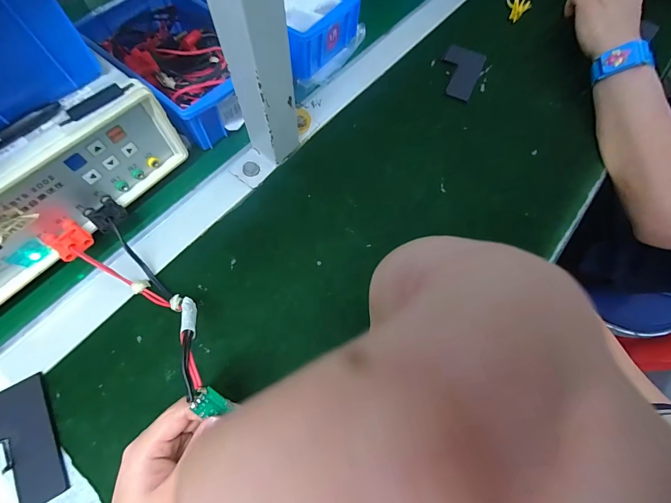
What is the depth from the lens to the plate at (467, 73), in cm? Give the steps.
Edge pixels: (468, 49), (452, 97)
Actual size across the view ≈ 7.0 cm
Size in pixels = sqrt((468 - 452)^2 + (97 - 49)^2) = 51 px
Focal length ≈ 320 px
Depth = focal length * actual size / size in pixels = 320 * 7.0 / 51 = 43.9 cm
